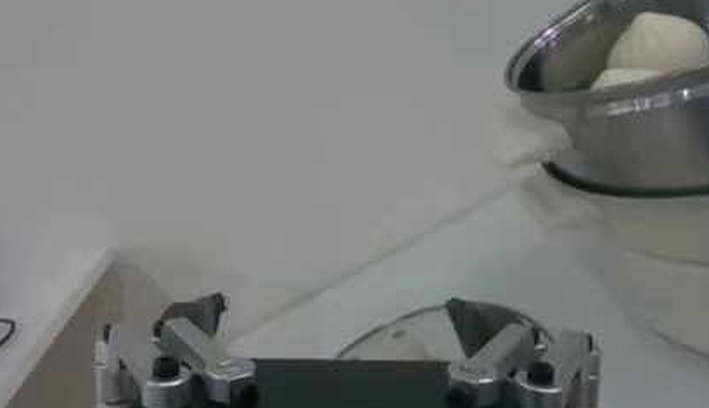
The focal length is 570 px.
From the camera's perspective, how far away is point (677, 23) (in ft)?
1.52

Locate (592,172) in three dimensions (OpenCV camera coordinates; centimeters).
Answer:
(15.7, -2.2, 38.6)

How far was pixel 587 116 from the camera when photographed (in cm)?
35.5

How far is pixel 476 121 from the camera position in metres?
0.73

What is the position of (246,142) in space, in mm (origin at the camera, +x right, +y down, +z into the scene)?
(-140, -79, 723)

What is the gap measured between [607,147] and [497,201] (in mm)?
397

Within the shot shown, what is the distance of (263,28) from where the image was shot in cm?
67.6

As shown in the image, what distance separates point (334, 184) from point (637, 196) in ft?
1.43

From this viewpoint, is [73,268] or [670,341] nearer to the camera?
[670,341]

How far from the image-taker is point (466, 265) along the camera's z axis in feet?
2.20

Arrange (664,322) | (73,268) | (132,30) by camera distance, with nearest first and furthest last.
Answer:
(664,322) → (132,30) → (73,268)

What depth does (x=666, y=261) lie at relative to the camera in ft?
1.28

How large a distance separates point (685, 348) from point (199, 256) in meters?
0.56

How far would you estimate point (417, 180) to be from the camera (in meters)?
0.75

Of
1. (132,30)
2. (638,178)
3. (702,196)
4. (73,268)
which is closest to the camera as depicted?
(702,196)

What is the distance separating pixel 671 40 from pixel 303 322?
0.52 m

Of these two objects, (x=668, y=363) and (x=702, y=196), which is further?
(x=668, y=363)

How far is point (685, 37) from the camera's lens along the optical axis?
458 mm

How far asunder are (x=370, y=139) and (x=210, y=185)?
21.9 centimetres

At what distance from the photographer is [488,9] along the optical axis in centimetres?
68.5

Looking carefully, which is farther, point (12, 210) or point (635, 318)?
point (12, 210)

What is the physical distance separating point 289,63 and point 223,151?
14.2 cm

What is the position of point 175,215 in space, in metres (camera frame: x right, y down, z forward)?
(-0.240, 0.015, 0.749)
